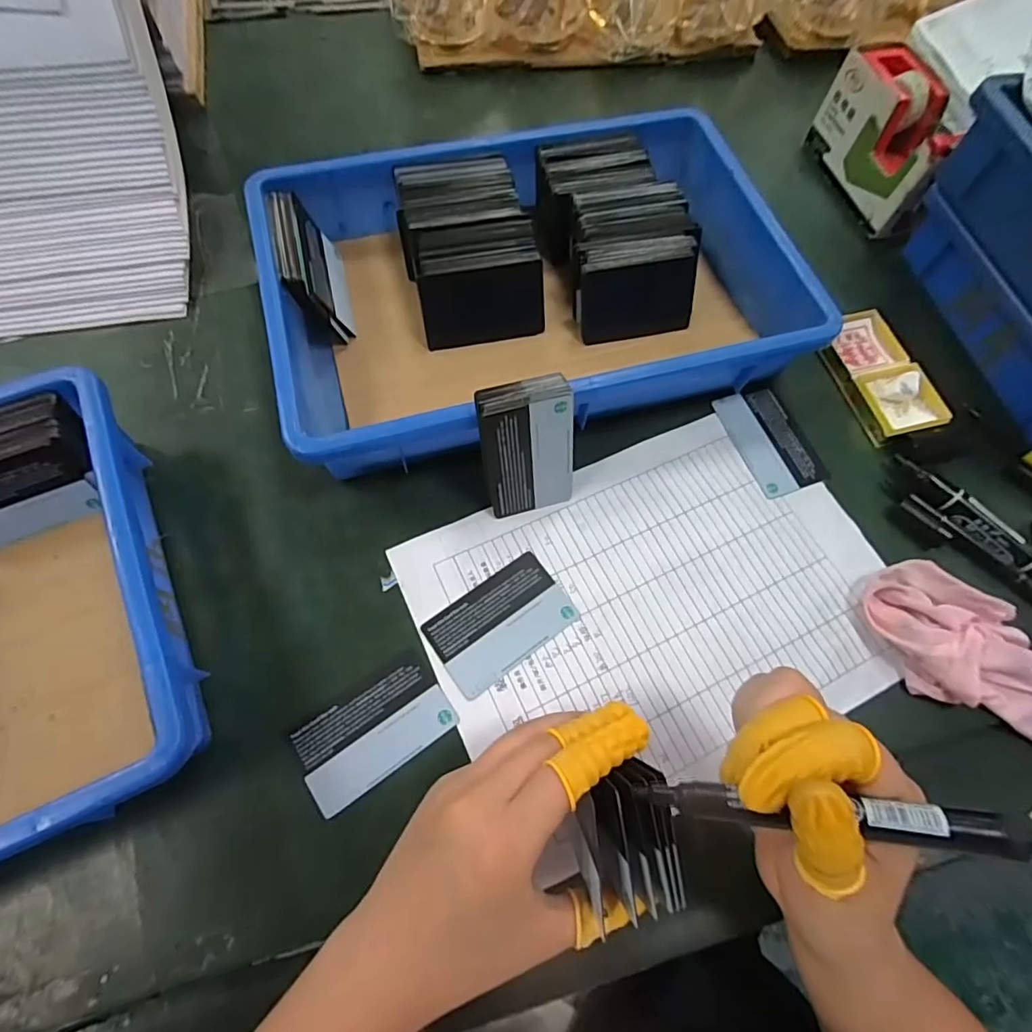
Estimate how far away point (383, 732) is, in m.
0.299
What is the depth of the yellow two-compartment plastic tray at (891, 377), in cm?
41.1
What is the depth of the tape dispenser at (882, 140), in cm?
46.9
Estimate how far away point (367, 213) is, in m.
0.367
